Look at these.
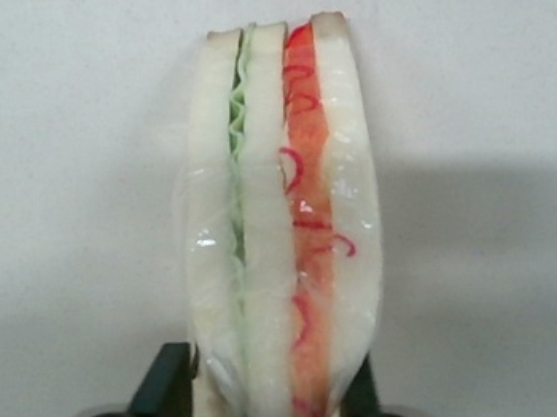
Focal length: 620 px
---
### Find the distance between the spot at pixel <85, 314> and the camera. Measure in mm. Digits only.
229

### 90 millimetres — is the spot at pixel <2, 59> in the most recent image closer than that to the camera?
No.

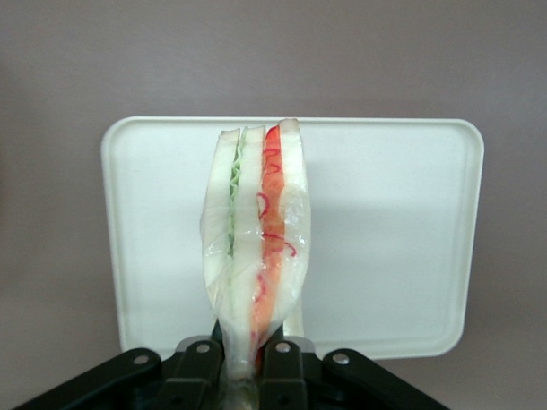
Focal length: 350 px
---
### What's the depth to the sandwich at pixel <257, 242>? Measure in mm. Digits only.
143

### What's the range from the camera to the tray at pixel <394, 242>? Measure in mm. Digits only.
372

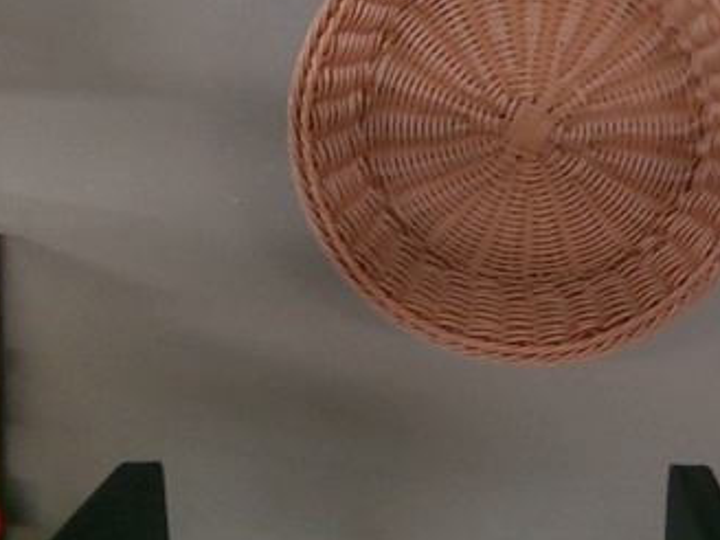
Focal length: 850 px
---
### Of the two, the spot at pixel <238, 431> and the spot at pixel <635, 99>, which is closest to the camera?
spot at pixel <635, 99>

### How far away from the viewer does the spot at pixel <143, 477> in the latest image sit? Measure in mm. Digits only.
150

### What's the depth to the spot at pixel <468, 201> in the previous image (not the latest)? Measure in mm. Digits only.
369

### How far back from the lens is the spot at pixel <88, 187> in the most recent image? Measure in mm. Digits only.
626

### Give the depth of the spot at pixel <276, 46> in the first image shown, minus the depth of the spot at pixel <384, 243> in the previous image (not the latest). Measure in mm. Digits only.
-199

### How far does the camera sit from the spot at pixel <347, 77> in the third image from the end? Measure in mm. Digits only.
163

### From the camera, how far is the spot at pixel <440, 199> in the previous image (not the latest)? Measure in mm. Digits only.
366

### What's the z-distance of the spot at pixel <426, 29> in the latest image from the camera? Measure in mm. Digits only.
528

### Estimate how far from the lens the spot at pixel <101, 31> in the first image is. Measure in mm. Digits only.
207

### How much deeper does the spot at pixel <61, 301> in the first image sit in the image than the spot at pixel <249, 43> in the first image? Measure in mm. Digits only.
54

